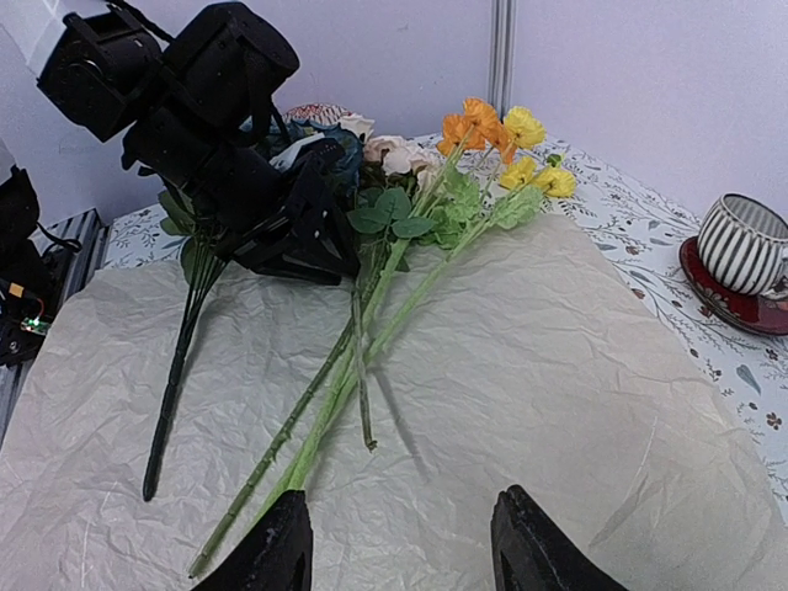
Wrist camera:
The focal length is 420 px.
**Question:** Along the approach direction, how far must the gripper still advance to reach the red saucer at pixel 756,314? Give it in centimeters. Return JSON.
**Answer:** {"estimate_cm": 19.4}

**Question:** Along the approach direction, how far must the gripper still advance to reach the mug at pixel 743,240? Give it in centimeters. Return JSON.
**Answer:** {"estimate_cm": 21.5}

**Question:** What left-right and up-down translation of the end effector aligns it with the mug at pixel 743,240, leaving depth alone? Give it in centimeters. Return JSON. Use signs: + is right and down.
**Answer:** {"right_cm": 31.2, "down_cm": -0.8}

**Question:** How much do the fingers need to go left or right to get in line with the red saucer at pixel 756,314? Give it in centimeters. Return JSON. Positive means right.
**Answer:** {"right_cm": 34.0}

